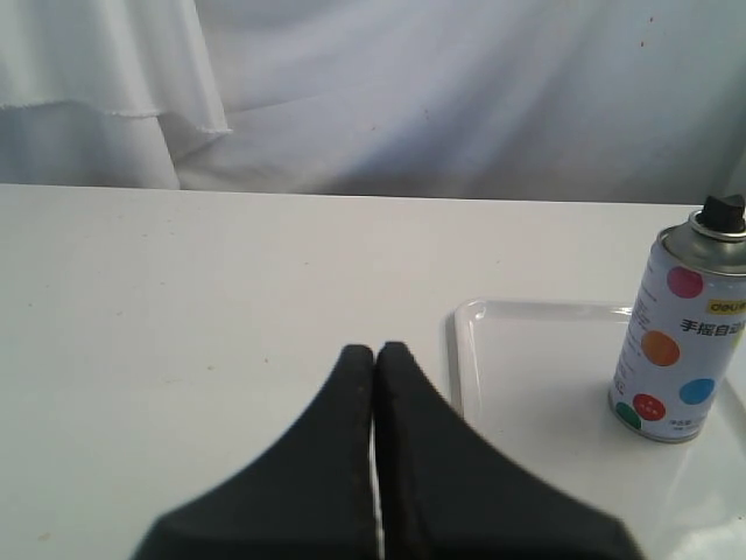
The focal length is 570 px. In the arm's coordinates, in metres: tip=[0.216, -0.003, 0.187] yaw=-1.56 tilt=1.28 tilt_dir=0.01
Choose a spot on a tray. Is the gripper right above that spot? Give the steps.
Tray: pixel (534, 361)
Where the gripper would land: below the picture
Offset right in the picture ≈ 0.127 m
Offset up in the picture ≈ 0.231 m
Picture right, in the arm's axes = (cos(yaw), sin(yaw)) = (cos(-1.56), sin(-1.56)) = (0.011, -1.000)
Picture up, in the arm's axes = (-sin(yaw), cos(yaw)) = (1.000, 0.011)
Move = offset right × picture right + offset up × picture up = 0.127 × (0.011, -1.000) + 0.231 × (1.000, 0.011) = (0.232, -0.124) m
Goal = tip + move = (0.216, -0.003) + (0.232, -0.124) = (0.448, -0.127) m
Distance to move = √(0.232² + (-0.124)²) = 0.263 m
Lined up (within 0.02 m)? 0.263 ≥ 0.02, so no
